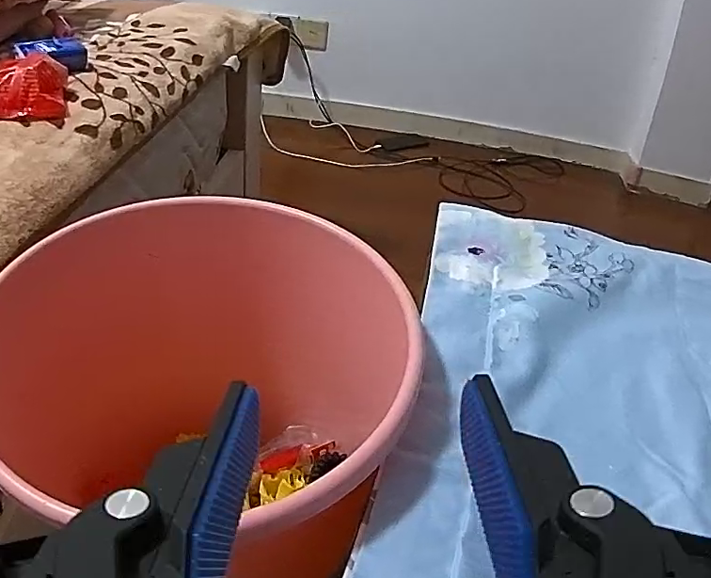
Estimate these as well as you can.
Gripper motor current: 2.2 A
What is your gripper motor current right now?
2.2 A
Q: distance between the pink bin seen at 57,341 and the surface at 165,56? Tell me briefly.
Close to 46.6cm.
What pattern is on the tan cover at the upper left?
It has a pattern of dark brown leaves on stems.
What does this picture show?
Two gripper fingers are in front of a pink bin with some rubbish in it, beside a light blue floral cloth in a room with a wooden-looking floor.
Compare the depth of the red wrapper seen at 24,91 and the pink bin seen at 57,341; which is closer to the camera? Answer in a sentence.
It's the pink bin.
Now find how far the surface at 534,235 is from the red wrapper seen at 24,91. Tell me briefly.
About 46.2cm.
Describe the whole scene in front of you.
Your two black and blue gripper fingers reach in from the bottom of the view, with a large pink bin holding a few colorful wrappers on the left and a light blue cloth on the right. Behind the bin is what looks like a bed with a tan cover, with a red plastic item and a blue packet on it. Cables run from a wall outlet down to the brown floor by a pale wall.
